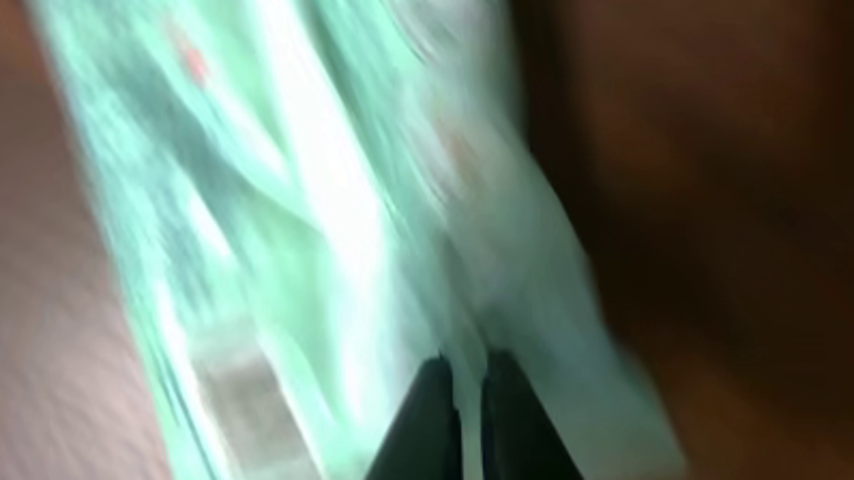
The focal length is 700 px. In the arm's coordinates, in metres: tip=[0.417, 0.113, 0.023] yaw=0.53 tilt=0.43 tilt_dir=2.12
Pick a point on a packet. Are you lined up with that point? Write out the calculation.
Packet: pixel (269, 97)
Where the gripper would land: (456, 352)
Error right in the image ≈ -0.033 m
Error up in the image ≈ 0.045 m
Image right, in the arm's axes = (cos(yaw), sin(yaw)) = (cos(0.53), sin(0.53)) = (0.863, 0.506)
Image up, in the arm's axes = (-sin(yaw), cos(yaw)) = (-0.506, 0.863)
Move = error right × image right + error up × image up = -0.033 × (0.863, 0.506) + 0.045 × (-0.506, 0.863) = (-0.051, 0.022) m
New position = tip + move = (0.417, 0.113) + (-0.051, 0.022) = (0.366, 0.135) m
Length of the move = √((-0.051)² + 0.022²) = 0.056 m
Lined up (within 0.02 m)? 0.056 ≥ 0.02, so no
